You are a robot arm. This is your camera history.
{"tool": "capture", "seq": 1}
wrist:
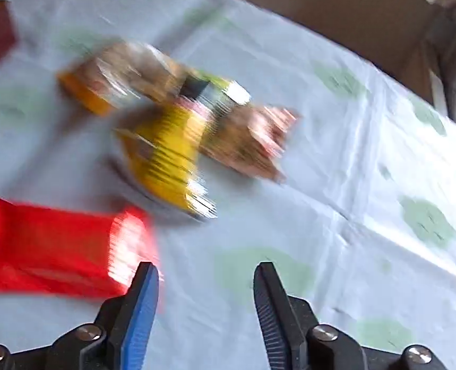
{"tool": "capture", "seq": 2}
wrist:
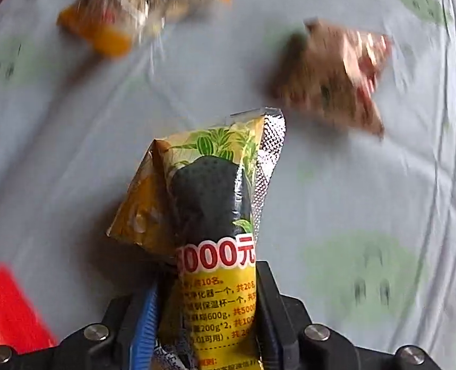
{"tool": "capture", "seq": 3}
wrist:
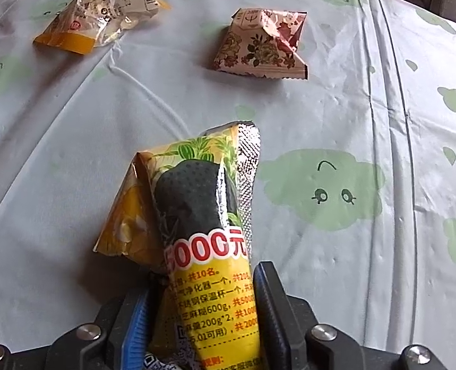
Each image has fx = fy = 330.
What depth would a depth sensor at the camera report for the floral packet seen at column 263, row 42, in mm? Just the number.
174

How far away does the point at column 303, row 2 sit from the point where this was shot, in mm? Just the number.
247

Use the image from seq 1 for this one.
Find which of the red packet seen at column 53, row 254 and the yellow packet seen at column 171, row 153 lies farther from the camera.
yellow packet

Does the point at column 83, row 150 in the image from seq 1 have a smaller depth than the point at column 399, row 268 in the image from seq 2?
no

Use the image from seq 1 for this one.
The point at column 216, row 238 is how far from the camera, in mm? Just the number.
204

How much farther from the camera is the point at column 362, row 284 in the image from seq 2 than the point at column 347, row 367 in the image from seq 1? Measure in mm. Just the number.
68

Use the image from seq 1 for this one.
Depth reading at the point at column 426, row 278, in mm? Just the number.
222

